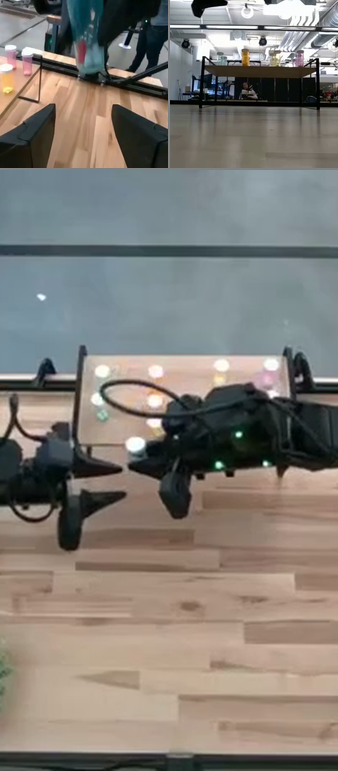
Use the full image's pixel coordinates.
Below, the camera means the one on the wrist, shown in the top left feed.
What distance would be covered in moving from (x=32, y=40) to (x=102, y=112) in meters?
2.728

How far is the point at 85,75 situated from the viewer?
0.670m

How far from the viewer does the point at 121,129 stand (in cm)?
9.3

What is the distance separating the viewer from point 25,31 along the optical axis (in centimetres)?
314.1

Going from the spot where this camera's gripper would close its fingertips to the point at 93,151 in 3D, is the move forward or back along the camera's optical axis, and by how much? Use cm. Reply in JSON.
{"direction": "forward", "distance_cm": 29.6}

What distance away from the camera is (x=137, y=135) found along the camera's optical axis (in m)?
0.076

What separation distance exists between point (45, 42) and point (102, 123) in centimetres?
175.0

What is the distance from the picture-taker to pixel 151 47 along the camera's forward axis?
1675 mm

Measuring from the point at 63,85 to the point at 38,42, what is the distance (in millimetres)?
2484

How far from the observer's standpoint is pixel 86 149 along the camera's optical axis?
40.7 centimetres

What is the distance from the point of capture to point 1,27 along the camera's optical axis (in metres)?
3.078

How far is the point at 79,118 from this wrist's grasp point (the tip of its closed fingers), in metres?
0.394

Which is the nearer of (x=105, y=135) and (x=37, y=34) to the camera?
(x=105, y=135)

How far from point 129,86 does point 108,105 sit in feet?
0.538

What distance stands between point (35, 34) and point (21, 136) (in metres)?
3.427

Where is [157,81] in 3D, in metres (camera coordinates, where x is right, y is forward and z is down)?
(0.366, 0.782, -0.015)

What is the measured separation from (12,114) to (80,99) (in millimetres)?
241

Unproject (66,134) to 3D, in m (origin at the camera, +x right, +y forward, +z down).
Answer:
(-0.050, 0.433, 0.145)

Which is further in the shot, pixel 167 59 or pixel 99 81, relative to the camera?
pixel 167 59

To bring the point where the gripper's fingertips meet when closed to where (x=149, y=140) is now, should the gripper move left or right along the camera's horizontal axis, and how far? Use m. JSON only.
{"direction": "right", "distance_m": 0.027}

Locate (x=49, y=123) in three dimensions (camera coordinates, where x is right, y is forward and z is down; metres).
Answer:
(-0.019, 0.081, 0.022)

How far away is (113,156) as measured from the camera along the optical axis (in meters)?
0.407

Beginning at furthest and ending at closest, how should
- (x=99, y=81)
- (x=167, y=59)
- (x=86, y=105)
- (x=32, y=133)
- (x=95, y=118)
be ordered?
(x=167, y=59), (x=99, y=81), (x=86, y=105), (x=95, y=118), (x=32, y=133)

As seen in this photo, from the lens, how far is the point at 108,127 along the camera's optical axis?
1.598 ft

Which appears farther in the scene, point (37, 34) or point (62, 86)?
point (37, 34)

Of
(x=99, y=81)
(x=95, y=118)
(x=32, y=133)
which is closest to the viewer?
(x=32, y=133)

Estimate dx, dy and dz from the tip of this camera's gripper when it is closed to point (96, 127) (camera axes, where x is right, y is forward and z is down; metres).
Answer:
(0.036, 0.365, 0.116)
